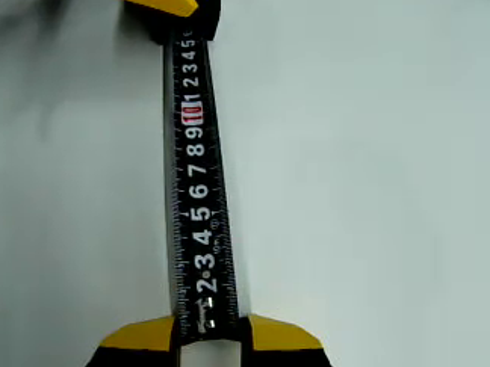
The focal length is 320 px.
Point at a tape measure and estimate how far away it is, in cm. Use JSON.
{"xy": [203, 269], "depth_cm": 11.3}
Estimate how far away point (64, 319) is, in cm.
12.4
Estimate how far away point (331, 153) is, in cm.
15.4
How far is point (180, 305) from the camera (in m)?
0.107
